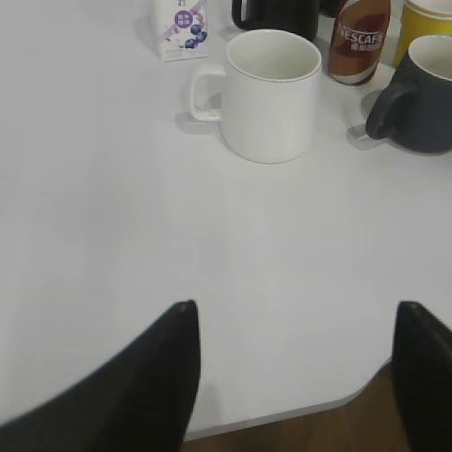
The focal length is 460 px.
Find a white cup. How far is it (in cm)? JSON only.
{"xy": [267, 113], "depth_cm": 38.0}
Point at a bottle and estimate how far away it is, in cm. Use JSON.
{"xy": [362, 24], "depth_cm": 46.7}
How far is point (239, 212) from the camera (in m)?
0.377
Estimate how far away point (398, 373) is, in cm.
11.3
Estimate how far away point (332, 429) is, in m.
0.279
